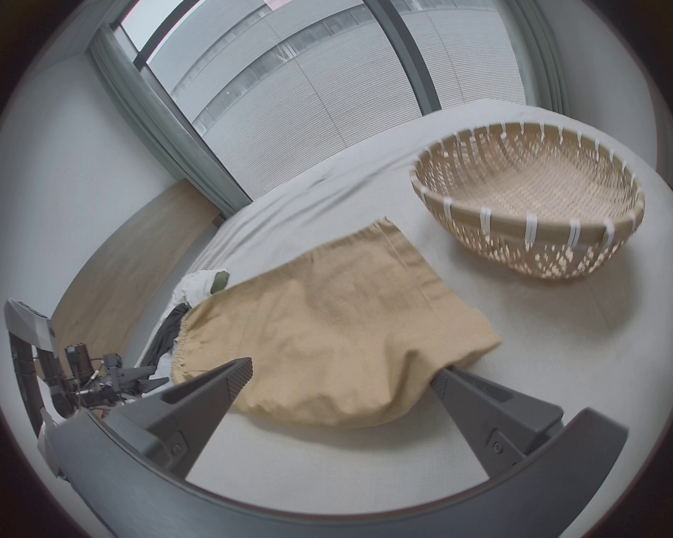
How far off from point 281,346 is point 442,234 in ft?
0.739

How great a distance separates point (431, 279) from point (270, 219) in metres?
0.557

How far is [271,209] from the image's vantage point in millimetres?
689

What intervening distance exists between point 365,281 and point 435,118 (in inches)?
34.62

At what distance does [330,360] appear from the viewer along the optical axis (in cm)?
14.3

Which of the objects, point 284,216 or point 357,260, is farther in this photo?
point 284,216

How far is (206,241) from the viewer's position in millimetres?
1139

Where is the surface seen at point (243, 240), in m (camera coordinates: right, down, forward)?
(-0.336, -0.105, 0.613)

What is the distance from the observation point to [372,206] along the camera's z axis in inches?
12.85

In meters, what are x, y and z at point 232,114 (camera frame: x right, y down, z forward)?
(-0.658, -0.993, 0.835)

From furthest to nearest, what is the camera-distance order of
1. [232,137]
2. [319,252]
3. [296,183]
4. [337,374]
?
1. [232,137]
2. [296,183]
3. [319,252]
4. [337,374]

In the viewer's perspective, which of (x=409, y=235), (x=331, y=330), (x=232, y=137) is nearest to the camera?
(x=331, y=330)

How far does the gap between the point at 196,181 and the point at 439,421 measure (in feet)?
5.193

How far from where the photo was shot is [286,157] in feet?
3.456

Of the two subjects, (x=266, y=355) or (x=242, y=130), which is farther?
(x=242, y=130)

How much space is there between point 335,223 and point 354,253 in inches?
4.91

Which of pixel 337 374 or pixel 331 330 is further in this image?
pixel 331 330

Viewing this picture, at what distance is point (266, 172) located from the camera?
1123mm

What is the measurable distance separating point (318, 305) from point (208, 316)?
270mm

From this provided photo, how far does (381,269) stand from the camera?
0.194 metres

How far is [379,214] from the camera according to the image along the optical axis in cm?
29.7

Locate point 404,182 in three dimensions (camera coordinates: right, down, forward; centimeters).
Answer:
(13.7, -17.4, 32.7)

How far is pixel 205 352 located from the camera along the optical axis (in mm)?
235
